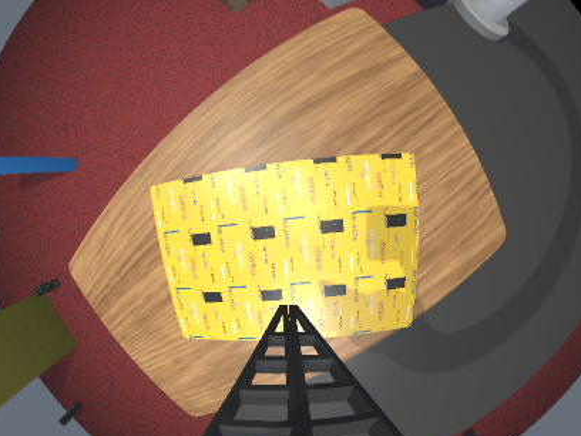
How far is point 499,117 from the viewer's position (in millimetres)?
200

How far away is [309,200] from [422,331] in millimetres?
211

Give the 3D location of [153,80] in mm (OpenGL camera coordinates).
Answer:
(-700, 753, -984)

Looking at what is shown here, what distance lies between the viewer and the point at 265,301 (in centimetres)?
20.2

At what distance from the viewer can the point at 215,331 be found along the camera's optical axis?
0.209 metres

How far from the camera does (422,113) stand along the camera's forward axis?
20.7 centimetres

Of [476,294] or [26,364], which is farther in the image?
[26,364]

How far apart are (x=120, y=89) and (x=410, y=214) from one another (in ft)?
5.009

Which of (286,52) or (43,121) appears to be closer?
(286,52)

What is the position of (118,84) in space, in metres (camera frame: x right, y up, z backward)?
(-0.958, 0.808, -0.990)

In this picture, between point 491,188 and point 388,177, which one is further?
point 491,188

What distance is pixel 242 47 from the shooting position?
94.9 cm

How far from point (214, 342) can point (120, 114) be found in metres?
1.356

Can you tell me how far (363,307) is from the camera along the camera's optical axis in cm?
19.8

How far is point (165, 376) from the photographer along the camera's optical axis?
0.264 m

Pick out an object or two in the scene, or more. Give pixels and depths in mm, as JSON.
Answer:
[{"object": "book", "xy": [292, 245], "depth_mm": 195}]

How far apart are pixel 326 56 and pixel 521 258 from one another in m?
0.349

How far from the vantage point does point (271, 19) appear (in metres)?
0.921
